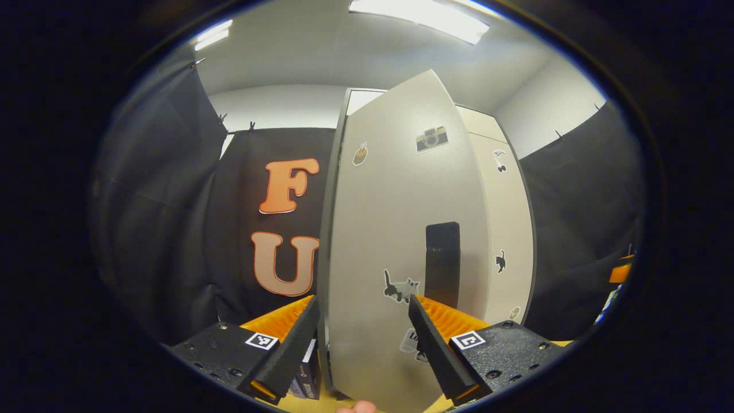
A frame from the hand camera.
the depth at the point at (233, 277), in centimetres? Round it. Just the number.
61

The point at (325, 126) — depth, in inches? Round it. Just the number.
39

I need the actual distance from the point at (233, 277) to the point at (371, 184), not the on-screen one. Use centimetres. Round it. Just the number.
78

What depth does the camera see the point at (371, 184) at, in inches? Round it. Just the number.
11

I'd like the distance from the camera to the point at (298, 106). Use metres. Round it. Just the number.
1.03

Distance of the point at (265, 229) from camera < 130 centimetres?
yep

